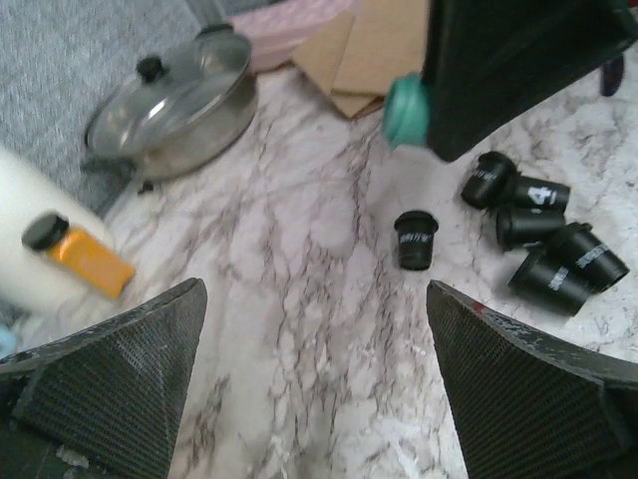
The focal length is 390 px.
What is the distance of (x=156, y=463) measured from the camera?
10.7cm

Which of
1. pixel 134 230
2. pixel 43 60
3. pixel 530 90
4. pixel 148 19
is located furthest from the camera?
pixel 148 19

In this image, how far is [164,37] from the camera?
2.327 feet

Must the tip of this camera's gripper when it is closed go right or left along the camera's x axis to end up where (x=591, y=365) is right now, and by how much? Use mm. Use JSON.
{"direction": "right", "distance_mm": 56}

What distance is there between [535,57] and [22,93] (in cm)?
63.4

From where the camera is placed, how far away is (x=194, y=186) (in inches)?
20.39

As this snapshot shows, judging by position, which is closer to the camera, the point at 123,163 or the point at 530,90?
the point at 530,90

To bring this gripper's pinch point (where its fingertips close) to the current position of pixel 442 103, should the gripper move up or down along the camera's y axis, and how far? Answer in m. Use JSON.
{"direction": "up", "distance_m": 0.072}

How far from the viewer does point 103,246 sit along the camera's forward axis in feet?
1.354

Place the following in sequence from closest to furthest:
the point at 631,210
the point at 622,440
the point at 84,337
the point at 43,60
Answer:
the point at 622,440
the point at 84,337
the point at 631,210
the point at 43,60

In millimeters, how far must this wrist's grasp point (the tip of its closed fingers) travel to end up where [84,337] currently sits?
77

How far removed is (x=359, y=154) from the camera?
43.2cm

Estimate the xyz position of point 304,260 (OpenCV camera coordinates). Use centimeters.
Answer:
(-1.3, 1.9, 36.6)

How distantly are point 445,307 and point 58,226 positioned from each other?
15.18 inches

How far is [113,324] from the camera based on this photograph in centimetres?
9.8

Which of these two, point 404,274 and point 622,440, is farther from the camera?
point 404,274

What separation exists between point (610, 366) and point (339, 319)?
24.9 cm

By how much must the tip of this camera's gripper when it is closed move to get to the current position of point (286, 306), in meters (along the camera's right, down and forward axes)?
(-0.022, 0.039, 0.191)

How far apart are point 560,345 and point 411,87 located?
12.1cm

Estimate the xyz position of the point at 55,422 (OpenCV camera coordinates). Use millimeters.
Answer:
(-46, 32, 67)

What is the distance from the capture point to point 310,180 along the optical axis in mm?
437

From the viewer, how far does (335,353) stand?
29.6cm

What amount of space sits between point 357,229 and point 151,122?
439 millimetres

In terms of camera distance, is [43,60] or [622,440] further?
[43,60]

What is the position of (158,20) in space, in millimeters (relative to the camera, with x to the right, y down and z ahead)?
(-289, -396, 694)

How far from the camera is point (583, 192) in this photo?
1.007 ft

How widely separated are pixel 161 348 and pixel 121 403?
0.023 metres
